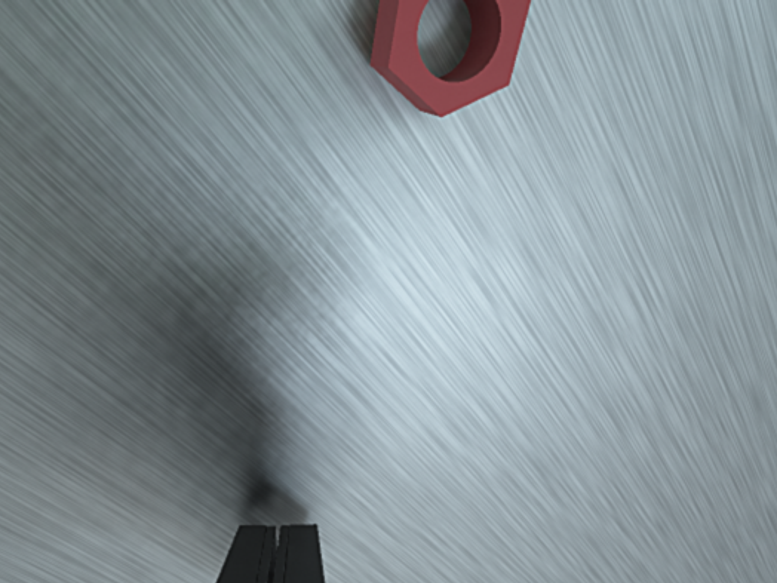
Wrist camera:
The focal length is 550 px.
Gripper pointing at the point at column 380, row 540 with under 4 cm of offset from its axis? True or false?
true

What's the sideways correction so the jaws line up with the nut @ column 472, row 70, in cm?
3.3 cm right

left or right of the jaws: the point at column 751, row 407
right

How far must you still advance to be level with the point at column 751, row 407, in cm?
1.8 cm

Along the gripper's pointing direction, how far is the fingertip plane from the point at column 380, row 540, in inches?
0.4 in

